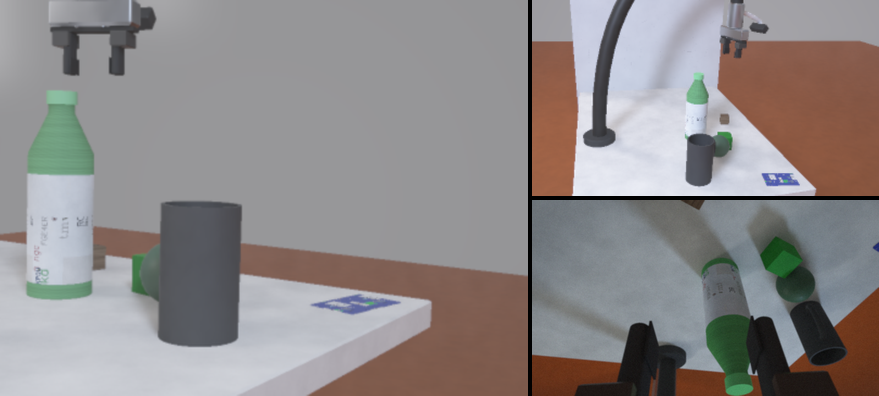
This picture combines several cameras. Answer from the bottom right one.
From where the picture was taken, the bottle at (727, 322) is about 0.276 m away.
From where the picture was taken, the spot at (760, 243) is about 0.356 m away.
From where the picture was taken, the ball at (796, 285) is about 0.351 m away.
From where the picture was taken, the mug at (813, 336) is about 0.408 m away.
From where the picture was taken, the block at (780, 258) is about 0.329 m away.
